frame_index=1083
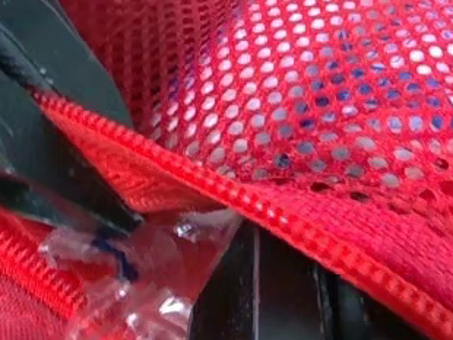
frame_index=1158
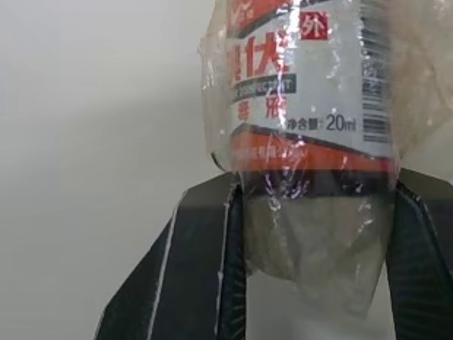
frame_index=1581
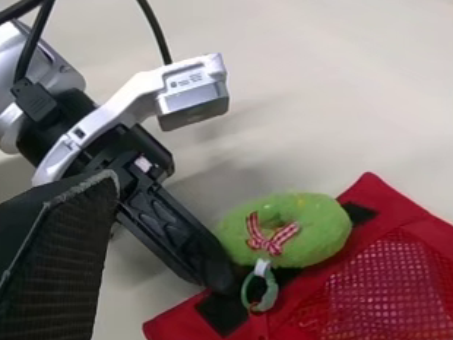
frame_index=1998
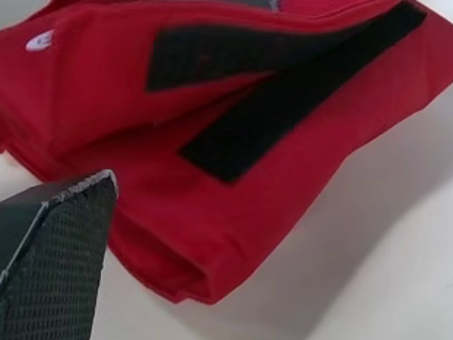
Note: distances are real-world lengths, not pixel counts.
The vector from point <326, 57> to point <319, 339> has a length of 11 centimeters.
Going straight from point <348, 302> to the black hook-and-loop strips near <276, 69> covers 9 centimeters.
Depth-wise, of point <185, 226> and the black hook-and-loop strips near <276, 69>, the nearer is point <185, 226>.
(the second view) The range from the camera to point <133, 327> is 6 centimeters.
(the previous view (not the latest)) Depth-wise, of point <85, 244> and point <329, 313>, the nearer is point <85, 244>.
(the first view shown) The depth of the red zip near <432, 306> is 6 centimeters.
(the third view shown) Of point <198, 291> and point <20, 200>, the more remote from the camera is point <198, 291>.
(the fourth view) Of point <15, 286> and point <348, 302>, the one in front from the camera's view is point <15, 286>.
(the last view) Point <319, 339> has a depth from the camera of 20 centimeters.
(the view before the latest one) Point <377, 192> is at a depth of 36 centimeters.
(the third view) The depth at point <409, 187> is 36 centimeters.
